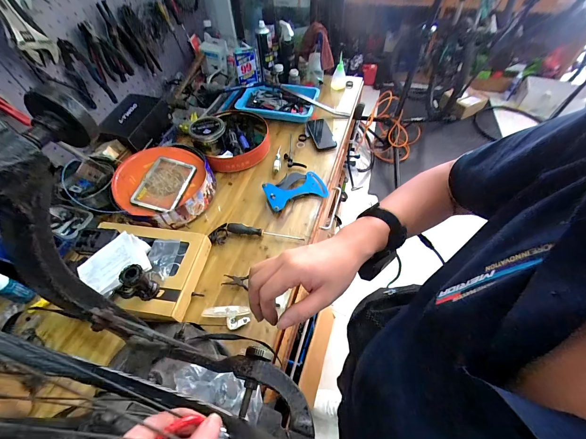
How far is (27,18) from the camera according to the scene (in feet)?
1.947

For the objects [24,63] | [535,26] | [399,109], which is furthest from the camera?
[399,109]

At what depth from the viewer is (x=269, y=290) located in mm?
286

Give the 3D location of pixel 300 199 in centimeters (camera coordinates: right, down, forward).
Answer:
(2.3, -6.2, 85.4)

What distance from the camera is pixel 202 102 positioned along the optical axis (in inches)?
44.25

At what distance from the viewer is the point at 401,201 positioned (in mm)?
383

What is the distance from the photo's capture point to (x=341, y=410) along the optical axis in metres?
0.396

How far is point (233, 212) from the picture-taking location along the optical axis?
0.831 metres

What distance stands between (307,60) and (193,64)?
1.860ft

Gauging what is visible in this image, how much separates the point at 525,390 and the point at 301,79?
1.451 meters

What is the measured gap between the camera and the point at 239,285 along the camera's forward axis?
2.250 ft

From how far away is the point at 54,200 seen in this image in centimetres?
77.2

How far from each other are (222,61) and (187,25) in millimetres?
172

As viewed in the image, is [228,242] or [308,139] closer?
[228,242]

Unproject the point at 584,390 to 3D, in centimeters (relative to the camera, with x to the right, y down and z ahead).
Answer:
(15.5, 9.1, 14.2)

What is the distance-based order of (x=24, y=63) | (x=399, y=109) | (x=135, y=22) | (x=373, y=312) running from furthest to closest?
(x=399, y=109)
(x=135, y=22)
(x=24, y=63)
(x=373, y=312)

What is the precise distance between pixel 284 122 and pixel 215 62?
405 mm

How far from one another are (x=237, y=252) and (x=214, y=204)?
19.5 cm

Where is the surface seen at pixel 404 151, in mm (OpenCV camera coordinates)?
(933, -563, 2228)

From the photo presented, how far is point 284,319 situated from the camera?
0.946 feet

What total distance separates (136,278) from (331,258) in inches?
17.99

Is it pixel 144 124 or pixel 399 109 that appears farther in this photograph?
pixel 399 109

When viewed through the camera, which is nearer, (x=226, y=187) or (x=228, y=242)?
(x=228, y=242)
